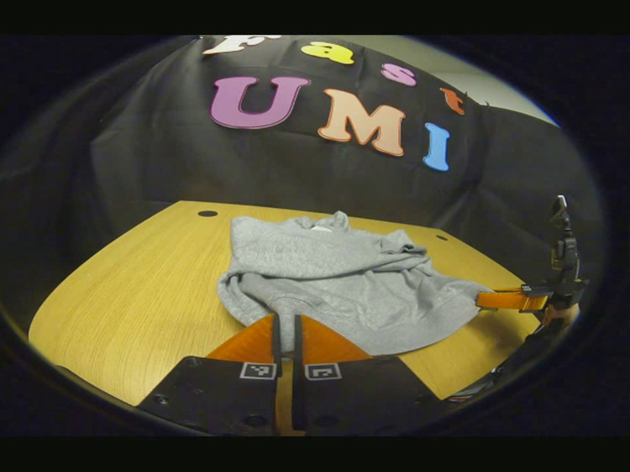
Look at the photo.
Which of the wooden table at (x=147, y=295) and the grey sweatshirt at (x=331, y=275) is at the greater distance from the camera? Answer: grey sweatshirt
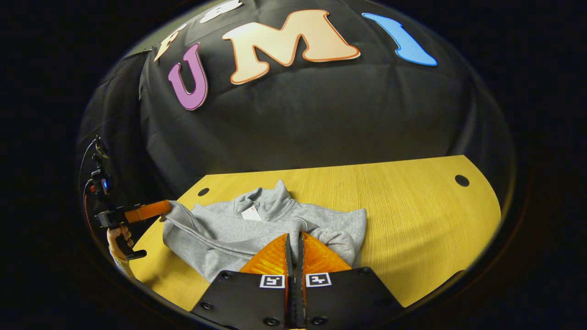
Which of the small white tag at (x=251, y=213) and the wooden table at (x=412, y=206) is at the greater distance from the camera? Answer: small white tag
